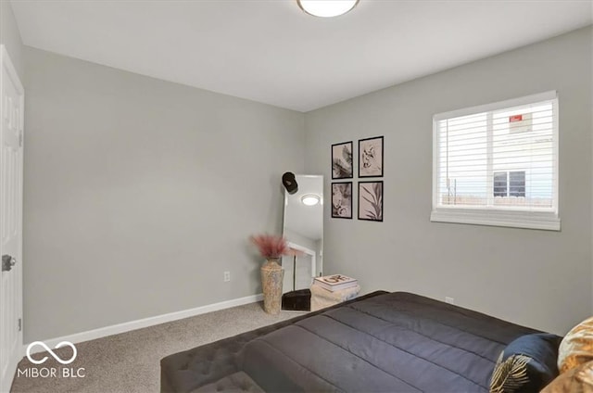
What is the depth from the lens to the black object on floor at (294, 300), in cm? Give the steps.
Opposite edges: (281, 300), (310, 300)
Actual span parallel to the image plane ≈ 34.5 cm
Apparent span = 310 - 281 = 29 px
Focal length ≈ 310 px
Depth = focal length * actual span / apparent span = 310 * 34.5 / 29 = 368.8 cm
